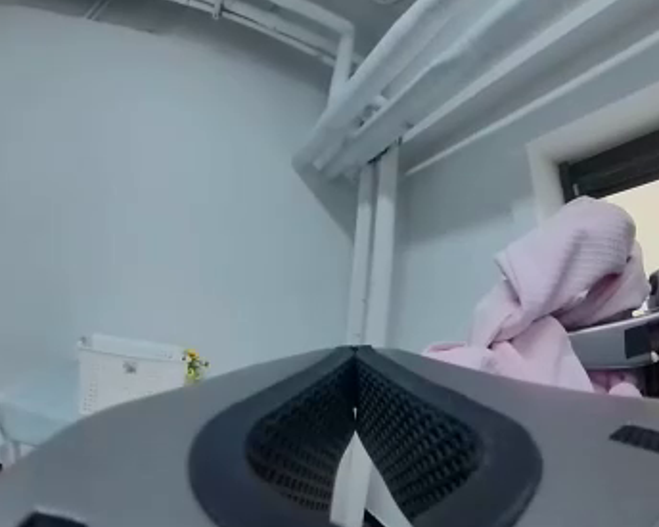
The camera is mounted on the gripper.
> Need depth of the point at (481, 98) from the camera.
About 96.6 centimeters from the camera.
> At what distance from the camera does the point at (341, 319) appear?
The depth is 176.6 centimeters.
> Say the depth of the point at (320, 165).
176.1 centimeters or so.
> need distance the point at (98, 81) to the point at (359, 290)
188.3 centimeters
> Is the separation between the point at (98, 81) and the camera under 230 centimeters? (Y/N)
Y
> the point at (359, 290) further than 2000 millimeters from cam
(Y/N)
N
